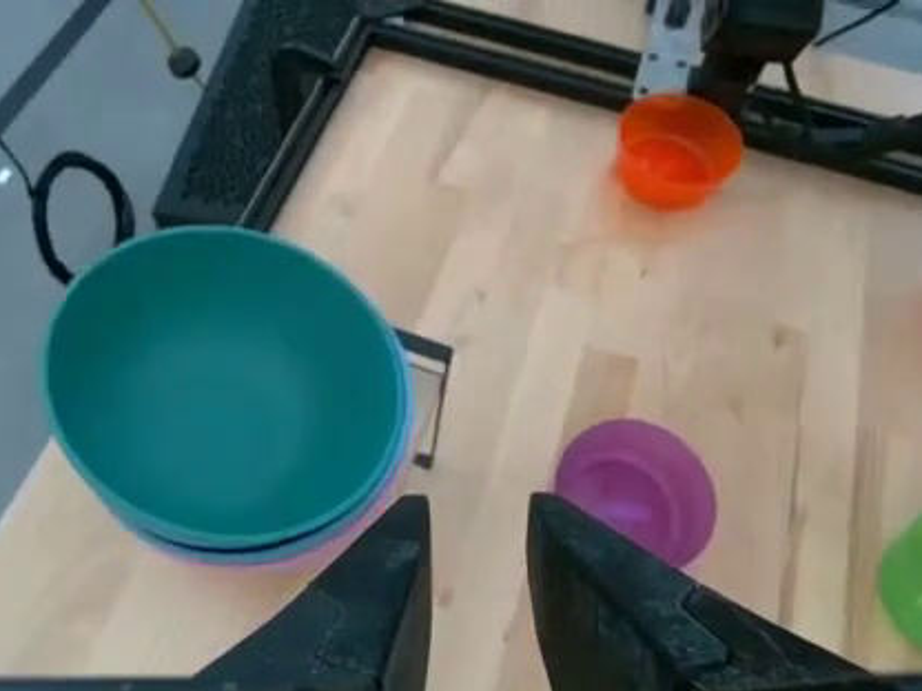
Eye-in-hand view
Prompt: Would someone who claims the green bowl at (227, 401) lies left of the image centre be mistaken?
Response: no

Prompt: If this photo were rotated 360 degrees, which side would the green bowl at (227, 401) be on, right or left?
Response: left

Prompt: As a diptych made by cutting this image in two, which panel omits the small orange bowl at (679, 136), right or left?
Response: left

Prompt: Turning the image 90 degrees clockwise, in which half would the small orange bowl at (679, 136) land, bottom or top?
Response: bottom

